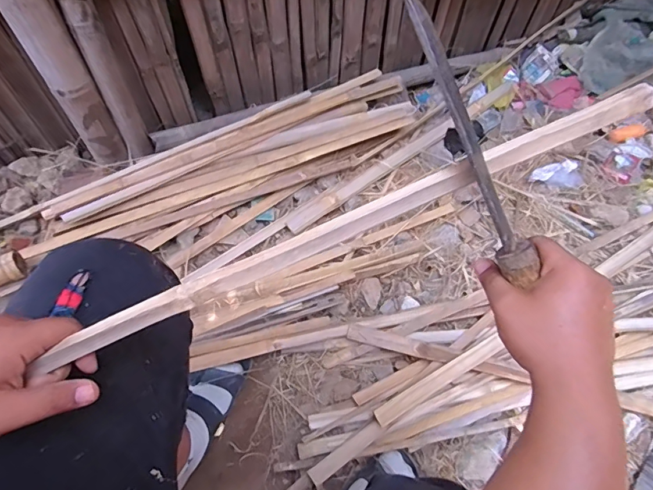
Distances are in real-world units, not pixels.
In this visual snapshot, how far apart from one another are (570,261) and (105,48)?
77.0 centimetres

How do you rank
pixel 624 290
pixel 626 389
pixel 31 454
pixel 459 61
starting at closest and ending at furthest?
1. pixel 31 454
2. pixel 626 389
3. pixel 624 290
4. pixel 459 61

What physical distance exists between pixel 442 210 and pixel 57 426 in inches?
30.76

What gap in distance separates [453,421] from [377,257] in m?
0.323

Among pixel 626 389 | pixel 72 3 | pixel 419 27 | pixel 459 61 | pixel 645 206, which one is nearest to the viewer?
pixel 419 27

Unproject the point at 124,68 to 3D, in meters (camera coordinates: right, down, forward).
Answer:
(-0.385, -0.336, 0.841)

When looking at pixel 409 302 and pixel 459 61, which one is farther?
pixel 459 61

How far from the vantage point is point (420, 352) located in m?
0.768

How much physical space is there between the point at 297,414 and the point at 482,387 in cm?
32.3

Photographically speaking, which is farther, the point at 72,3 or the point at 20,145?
the point at 20,145

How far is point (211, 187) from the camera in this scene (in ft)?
2.986

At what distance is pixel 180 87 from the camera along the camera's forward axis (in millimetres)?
897

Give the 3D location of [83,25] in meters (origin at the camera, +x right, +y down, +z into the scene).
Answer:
(-0.389, -0.350, 0.705)

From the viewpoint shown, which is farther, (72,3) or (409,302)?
(409,302)

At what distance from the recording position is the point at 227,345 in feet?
2.546

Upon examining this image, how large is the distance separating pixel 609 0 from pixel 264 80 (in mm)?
1055

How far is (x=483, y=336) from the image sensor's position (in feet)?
2.583

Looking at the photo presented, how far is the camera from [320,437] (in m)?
0.727

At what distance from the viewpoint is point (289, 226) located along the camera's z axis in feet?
2.985

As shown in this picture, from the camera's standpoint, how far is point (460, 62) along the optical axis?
46.99 inches

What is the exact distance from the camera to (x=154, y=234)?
0.850m

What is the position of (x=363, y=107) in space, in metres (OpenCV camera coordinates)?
(0.086, -0.317, 1.010)

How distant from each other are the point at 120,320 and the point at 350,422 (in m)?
0.496
